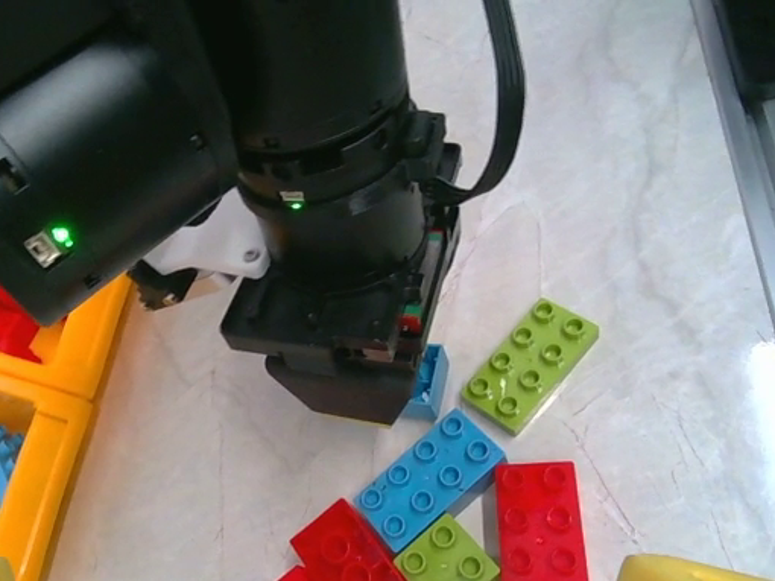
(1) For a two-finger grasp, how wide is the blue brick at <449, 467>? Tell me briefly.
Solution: Maybe 3.3 centimeters.
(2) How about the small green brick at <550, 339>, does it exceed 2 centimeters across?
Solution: yes
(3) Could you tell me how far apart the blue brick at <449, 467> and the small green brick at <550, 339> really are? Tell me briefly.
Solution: Looks like 8.0 centimeters.
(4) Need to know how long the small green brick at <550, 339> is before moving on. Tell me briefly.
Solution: Around 6.2 centimeters, longest side.
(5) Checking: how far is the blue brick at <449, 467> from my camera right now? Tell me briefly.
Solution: Approximately 25.9 centimeters.
